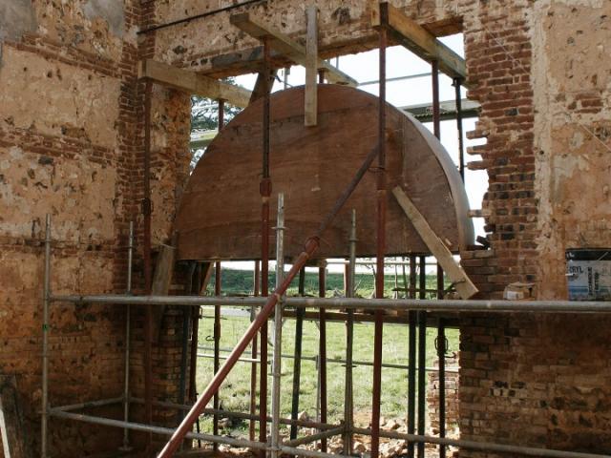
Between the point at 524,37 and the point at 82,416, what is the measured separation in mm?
5506

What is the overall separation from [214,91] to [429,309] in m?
4.58

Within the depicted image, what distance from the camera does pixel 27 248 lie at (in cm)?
718

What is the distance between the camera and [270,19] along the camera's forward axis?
7.38m

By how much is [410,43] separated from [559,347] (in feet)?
9.62

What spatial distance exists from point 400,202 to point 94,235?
368 cm

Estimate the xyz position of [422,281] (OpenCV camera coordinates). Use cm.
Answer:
(117, 53, 690)

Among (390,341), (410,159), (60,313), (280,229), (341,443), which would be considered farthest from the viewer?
(390,341)

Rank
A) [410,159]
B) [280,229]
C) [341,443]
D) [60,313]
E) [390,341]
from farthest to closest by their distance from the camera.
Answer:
[390,341], [341,443], [60,313], [410,159], [280,229]

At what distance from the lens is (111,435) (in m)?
7.89

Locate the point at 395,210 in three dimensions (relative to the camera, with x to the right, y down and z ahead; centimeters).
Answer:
(82, -17, 630)

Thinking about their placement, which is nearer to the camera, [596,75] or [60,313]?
[596,75]

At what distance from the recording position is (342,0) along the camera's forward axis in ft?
22.7

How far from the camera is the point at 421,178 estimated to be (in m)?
6.21

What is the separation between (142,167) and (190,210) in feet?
3.01

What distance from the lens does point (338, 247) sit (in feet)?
21.6

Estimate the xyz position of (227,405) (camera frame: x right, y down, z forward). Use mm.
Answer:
(-1613, 3652, 14297)

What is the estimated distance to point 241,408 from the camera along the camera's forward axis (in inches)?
563

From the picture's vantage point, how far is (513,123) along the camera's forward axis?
589 centimetres

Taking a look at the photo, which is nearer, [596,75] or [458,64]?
[596,75]

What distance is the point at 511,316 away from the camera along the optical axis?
5.68m

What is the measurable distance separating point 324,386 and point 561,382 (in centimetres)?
237

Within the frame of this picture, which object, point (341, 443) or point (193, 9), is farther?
point (341, 443)
